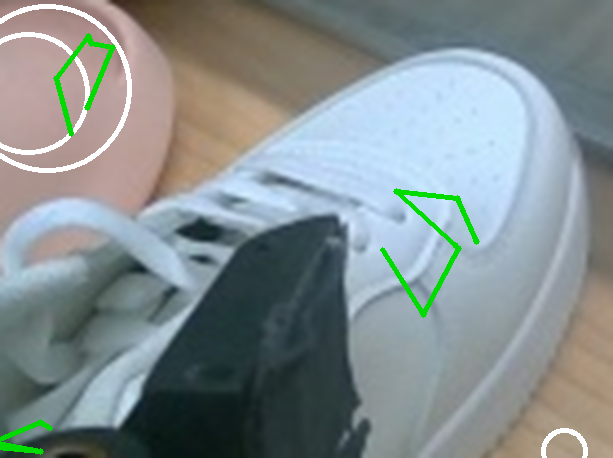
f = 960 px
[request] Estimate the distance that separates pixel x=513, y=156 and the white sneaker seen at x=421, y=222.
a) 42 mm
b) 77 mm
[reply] a
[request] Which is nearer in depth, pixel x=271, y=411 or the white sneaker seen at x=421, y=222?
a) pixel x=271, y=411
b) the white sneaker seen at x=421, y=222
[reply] a
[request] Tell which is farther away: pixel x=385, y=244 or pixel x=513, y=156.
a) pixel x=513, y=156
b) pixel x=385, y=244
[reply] a
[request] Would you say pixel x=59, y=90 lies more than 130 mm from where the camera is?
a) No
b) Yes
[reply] b
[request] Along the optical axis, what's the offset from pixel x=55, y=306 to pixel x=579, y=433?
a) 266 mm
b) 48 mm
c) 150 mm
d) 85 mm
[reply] b
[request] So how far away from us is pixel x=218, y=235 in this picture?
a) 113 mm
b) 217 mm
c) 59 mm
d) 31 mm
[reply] b
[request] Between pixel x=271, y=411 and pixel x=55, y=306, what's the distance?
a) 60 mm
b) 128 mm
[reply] b
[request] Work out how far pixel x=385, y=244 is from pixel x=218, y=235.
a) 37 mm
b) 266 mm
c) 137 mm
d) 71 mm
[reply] a
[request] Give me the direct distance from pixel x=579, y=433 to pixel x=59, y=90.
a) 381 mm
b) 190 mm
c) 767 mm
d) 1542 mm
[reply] b
